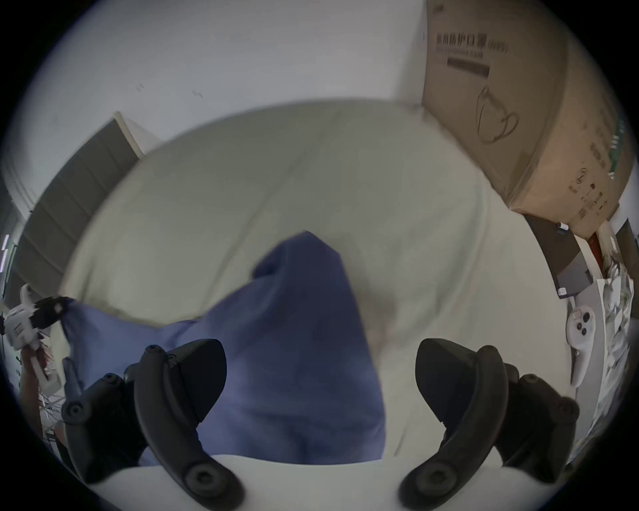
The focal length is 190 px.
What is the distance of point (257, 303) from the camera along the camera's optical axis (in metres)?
0.160

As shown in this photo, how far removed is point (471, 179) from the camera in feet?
0.766

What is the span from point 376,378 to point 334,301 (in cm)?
7.5

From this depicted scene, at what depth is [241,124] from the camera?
0.450 m

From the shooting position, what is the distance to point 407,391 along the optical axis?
0.383 feet

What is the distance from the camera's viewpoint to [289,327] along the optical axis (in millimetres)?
152

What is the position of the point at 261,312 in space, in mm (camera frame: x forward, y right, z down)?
(154, -50, 49)

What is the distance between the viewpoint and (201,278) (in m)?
0.189

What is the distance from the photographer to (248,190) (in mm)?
258

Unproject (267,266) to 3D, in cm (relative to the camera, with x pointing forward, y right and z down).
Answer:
(18.6, -5.2, 1.1)

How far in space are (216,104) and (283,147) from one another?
0.633 meters

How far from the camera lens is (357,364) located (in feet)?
0.433

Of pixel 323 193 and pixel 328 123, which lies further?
pixel 328 123

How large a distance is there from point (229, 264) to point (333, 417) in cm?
18.0

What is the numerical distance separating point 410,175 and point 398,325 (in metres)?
0.212

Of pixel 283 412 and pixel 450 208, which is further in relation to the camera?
pixel 450 208

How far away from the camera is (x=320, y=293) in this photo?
16.6 cm

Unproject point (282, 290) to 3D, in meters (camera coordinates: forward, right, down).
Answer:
(0.165, -0.033, 0.031)

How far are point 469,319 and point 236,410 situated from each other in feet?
0.749

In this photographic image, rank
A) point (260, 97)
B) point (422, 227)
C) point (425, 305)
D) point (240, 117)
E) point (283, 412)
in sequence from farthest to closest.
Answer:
point (260, 97) → point (240, 117) → point (422, 227) → point (425, 305) → point (283, 412)

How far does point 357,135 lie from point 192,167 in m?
0.375

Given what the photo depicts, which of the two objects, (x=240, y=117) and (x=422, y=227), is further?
(x=240, y=117)

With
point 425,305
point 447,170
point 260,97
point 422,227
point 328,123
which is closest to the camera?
point 425,305
